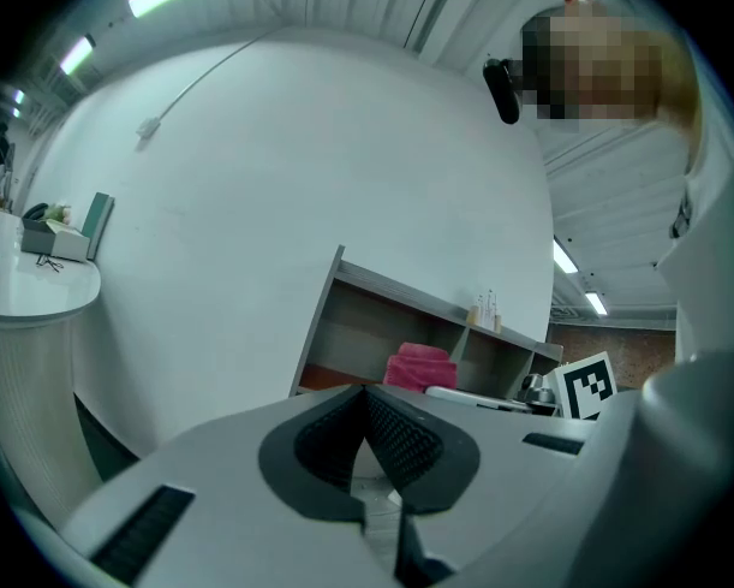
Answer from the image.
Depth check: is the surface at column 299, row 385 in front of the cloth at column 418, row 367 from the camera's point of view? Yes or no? No
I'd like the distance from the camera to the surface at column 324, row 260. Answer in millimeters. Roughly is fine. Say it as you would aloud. Four hundred forty-four millimetres
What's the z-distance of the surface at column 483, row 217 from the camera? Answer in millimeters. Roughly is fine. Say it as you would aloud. Five hundred seventy-one millimetres
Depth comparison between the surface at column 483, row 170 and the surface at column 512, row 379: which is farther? The surface at column 483, row 170
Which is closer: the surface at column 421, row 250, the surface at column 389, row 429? The surface at column 389, row 429
